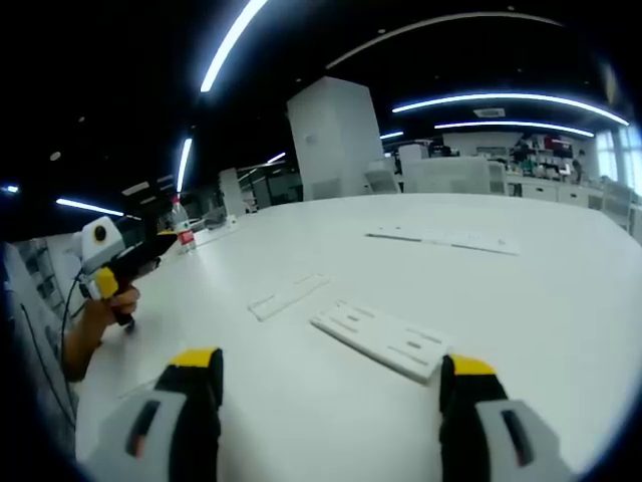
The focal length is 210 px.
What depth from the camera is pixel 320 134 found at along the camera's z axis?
8.716ft

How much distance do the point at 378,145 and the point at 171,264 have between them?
11.032 feet

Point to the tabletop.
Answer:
(562, 301)

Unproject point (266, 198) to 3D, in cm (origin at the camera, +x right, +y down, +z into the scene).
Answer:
(-171.6, -156.4, 534.8)

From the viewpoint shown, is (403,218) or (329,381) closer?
(329,381)

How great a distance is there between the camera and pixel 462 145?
487.0 centimetres

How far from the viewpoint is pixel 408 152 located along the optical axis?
2103 mm

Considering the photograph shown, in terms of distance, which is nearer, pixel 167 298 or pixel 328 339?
pixel 328 339

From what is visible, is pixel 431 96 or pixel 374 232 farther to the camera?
pixel 431 96

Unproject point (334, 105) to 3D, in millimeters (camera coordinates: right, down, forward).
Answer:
(61, -2103, 2403)

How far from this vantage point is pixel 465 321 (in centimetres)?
14.0

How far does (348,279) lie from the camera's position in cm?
25.6

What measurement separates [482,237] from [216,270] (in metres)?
0.51

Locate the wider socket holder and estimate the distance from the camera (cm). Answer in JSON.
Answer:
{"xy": [386, 338], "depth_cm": 14.8}

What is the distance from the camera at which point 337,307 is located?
0.665 ft

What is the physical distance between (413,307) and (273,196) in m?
5.62

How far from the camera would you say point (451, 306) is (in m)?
0.16

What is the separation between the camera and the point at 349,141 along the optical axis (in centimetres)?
262.1

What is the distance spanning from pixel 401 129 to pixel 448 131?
5.530 feet
